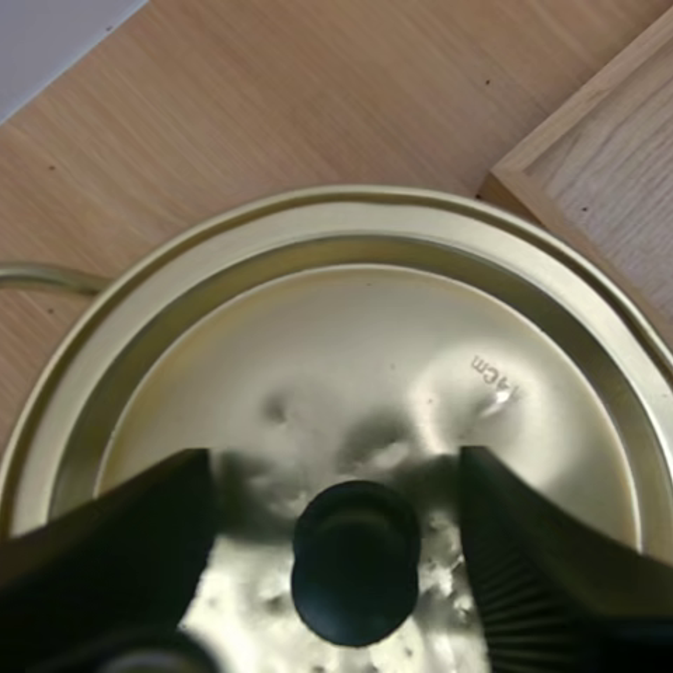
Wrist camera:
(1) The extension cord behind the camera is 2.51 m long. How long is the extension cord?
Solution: 2.51 m
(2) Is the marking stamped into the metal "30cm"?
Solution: No, it reads "14cm".
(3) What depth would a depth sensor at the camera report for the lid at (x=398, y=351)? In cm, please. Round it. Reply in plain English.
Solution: The lid at (x=398, y=351) lies at roughly 13 cm from the camera.
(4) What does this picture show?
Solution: A close-up from above of a round, shiny metal object on a wood-grain surface, with dark gripper fingers reaching in from the bottom.
